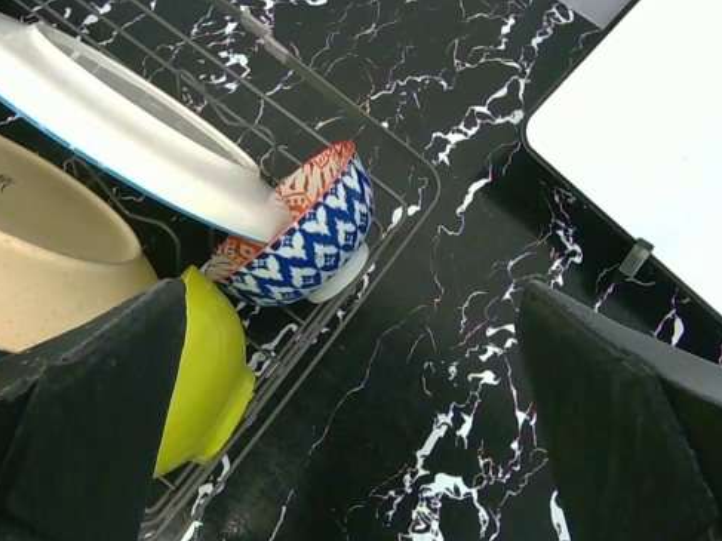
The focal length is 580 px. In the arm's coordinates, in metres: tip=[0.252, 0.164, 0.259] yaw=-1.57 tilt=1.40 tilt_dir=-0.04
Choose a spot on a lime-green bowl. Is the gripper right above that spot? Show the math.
Lime-green bowl: at (208, 369)
Going straight down, the gripper lands at: (266, 446)
Offset right in the picture ≈ -0.036 m
Offset up in the picture ≈ 0.015 m
Picture right, in the arm's axes = (cos(yaw), sin(yaw)) = (cos(-1.57), sin(-1.57)) = (0.001, -1.000)
Picture up, in the arm's axes = (-sin(yaw), cos(yaw)) = (1.000, 0.001)
Move = offset right × picture right + offset up × picture up = -0.036 × (0.001, -1.000) + 0.015 × (1.000, 0.001) = (0.015, 0.036) m
Target = tip + move = (0.252, 0.164) + (0.015, 0.036) = (0.267, 0.200) m
Distance to move = √(0.015² + 0.036²) = 0.039 m
Lined up (within 0.02 m)? 0.039 ≥ 0.02, so no
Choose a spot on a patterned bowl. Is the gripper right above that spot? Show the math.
Patterned bowl: at (310, 234)
Going straight down, the gripper lands at: (266, 446)
Offset right in the picture ≈ 0.007 m
Offset up in the picture ≈ 0.081 m
Picture right, in the arm's axes = (cos(yaw), sin(yaw)) = (cos(-1.57), sin(-1.57)) = (0.001, -1.000)
Picture up, in the arm's axes = (-sin(yaw), cos(yaw)) = (1.000, 0.001)
Move = offset right × picture right + offset up × picture up = 0.007 × (0.001, -1.000) + 0.081 × (1.000, 0.001) = (0.081, -0.007) m
Target = tip + move = (0.252, 0.164) + (0.081, -0.007) = (0.333, 0.157) m
Distance to move = √(0.081² + (-0.007)²) = 0.081 m
Lined up (within 0.02 m)? 0.081 ≥ 0.02, so no
